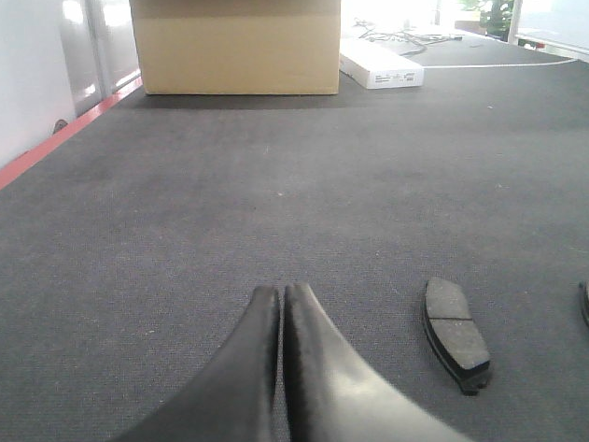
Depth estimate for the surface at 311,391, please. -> That's 77 millimeters.
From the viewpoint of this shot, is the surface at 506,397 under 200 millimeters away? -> no
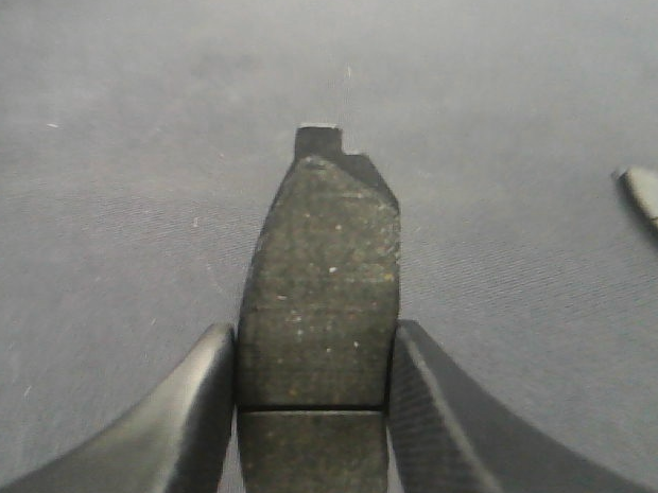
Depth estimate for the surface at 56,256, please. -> That's 367 millimeters.
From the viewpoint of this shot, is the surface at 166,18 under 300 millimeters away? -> no
